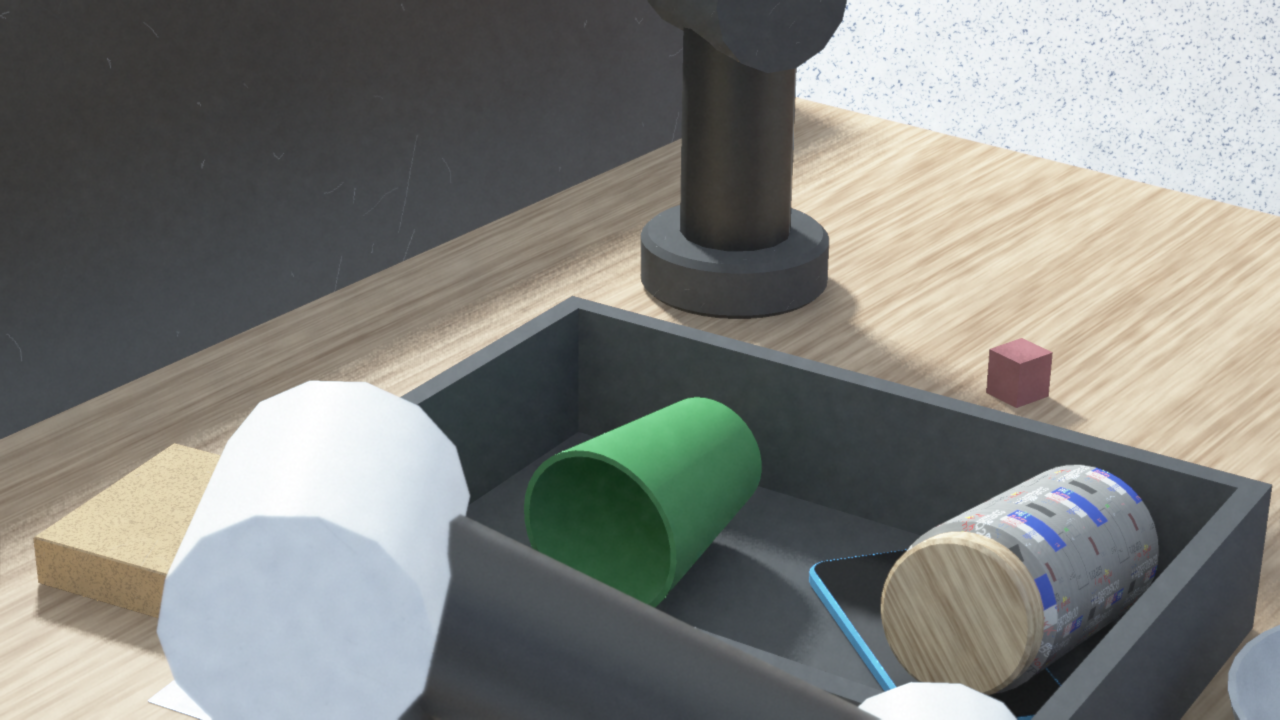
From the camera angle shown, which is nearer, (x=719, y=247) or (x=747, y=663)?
(x=747, y=663)

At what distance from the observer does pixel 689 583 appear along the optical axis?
3.733 ft

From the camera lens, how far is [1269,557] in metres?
1.173

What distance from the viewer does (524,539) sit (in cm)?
117.5

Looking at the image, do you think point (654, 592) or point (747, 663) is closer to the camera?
point (747, 663)

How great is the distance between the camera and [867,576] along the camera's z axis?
112.9 centimetres

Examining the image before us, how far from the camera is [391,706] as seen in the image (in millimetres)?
487

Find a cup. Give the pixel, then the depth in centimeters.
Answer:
(620, 519), 115.5 centimeters

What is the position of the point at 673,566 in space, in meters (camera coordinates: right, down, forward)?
(0.015, 0.092, 1.076)

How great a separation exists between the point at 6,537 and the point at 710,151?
468mm

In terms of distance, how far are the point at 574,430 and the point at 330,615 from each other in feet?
2.622

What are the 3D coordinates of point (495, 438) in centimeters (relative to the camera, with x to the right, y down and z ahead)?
(-7.3, 4.0, 121.2)

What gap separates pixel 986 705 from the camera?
2.017 feet

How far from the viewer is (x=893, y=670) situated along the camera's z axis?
1.055 metres

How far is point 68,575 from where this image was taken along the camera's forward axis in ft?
3.696

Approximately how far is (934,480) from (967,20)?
7.579 feet

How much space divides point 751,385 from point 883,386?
0.073 meters
